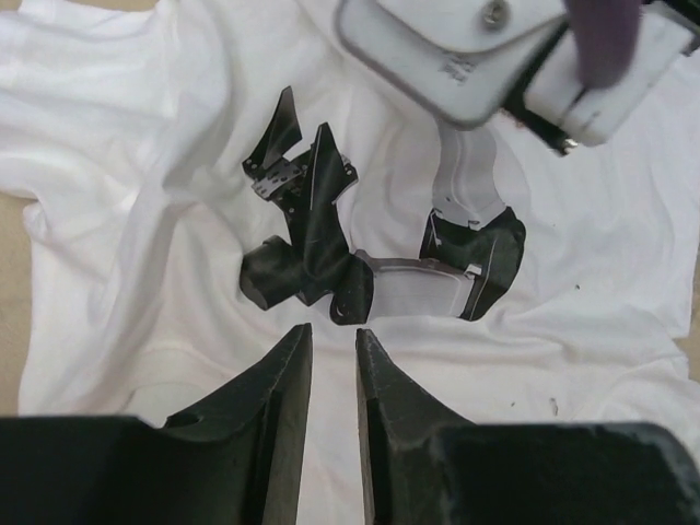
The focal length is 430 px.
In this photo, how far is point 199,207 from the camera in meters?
0.224

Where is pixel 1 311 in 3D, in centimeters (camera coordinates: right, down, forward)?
(-21.3, 2.7, 25.2)

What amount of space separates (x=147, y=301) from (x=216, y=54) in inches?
5.91

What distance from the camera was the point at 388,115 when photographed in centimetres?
26.4

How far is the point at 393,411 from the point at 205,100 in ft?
0.739

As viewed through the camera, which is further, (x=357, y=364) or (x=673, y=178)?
(x=673, y=178)

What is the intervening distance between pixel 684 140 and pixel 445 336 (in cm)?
21.1

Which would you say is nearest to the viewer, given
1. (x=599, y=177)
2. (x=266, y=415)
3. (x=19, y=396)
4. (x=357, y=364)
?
(x=266, y=415)

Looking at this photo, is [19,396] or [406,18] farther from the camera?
[19,396]

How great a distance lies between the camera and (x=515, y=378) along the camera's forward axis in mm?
269

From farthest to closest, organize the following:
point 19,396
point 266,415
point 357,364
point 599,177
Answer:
point 599,177 → point 19,396 → point 357,364 → point 266,415

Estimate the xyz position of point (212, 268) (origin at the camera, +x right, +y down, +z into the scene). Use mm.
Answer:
(-82, 1, 242)

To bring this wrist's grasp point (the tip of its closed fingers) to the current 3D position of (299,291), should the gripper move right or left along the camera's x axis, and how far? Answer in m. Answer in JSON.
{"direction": "left", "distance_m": 0.027}

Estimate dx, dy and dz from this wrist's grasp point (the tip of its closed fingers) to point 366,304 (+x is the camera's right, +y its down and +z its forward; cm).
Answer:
(1.4, -0.2, 10.4)

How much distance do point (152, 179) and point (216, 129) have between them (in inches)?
2.06

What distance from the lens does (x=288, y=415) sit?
0.076 metres

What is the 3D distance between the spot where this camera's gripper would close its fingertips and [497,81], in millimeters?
94

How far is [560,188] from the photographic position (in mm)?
278

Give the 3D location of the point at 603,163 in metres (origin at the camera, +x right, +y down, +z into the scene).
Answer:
(0.163, -0.068, 0.280)

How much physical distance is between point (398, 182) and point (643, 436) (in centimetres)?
23.3

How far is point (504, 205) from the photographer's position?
0.863ft

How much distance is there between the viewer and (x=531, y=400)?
26.9 cm

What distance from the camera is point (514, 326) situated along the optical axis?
26.3cm

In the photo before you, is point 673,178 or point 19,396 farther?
point 673,178

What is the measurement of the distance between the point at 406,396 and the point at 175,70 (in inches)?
10.18

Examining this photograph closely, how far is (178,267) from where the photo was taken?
234 mm

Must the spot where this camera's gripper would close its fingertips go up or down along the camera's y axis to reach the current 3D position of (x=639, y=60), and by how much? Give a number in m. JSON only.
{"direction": "up", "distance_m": 0.062}
